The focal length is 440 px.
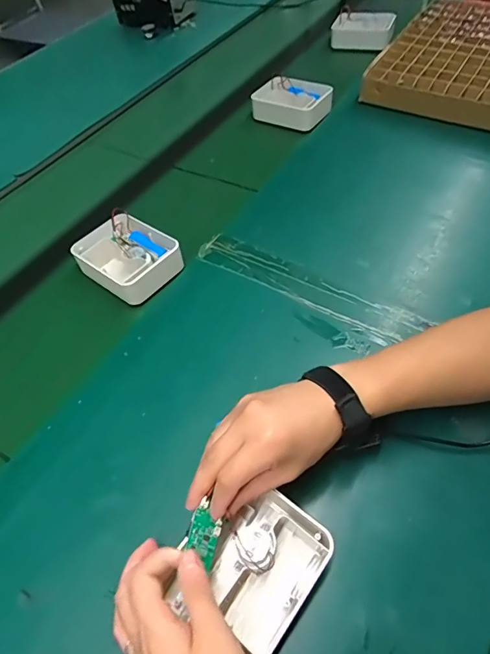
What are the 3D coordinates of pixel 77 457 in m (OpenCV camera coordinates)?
(-0.169, 0.131, 0.440)

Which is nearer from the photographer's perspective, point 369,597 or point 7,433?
point 369,597

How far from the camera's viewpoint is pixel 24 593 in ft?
1.222

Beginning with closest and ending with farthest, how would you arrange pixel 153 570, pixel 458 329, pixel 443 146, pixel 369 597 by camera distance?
pixel 153 570, pixel 369 597, pixel 458 329, pixel 443 146

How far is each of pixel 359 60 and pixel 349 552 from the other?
0.967m

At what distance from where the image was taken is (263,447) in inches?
12.54

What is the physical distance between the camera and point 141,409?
46.2 cm

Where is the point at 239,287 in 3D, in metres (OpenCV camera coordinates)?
(-0.007, -0.050, 0.558)

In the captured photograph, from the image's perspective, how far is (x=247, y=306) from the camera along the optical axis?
0.540 metres

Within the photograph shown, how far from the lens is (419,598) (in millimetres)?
358

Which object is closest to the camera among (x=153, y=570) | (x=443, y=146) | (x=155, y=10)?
(x=153, y=570)

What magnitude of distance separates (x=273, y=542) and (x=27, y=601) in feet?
0.713

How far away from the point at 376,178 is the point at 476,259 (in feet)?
0.633

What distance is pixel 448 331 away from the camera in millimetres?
408

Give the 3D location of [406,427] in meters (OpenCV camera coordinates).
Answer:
(0.156, 0.096, 0.420)

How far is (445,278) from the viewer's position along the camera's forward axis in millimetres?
548

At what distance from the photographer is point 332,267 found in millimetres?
566

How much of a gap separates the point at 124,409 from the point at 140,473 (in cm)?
7.2

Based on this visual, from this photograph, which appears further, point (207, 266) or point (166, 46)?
point (166, 46)

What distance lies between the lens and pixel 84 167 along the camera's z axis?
2.537 feet

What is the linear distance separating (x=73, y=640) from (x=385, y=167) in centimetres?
69.2

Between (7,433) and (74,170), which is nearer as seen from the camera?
(7,433)

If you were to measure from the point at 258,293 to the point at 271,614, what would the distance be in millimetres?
338
